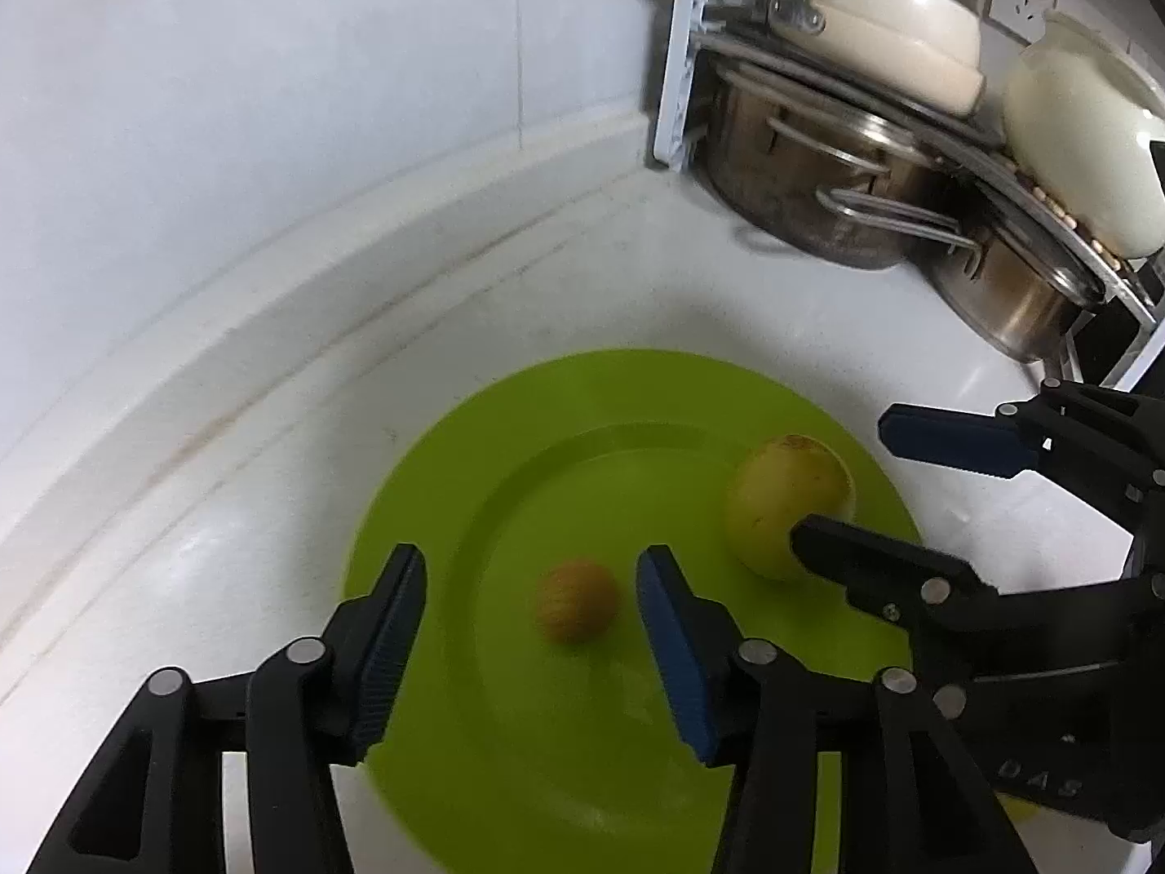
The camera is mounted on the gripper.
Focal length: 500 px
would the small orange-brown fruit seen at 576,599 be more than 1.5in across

no

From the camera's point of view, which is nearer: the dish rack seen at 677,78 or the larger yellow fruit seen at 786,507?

the larger yellow fruit

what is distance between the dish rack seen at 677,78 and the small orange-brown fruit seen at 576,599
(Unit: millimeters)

343mm

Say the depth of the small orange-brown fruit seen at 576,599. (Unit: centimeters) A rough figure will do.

15cm

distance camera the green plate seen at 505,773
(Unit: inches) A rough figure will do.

5in

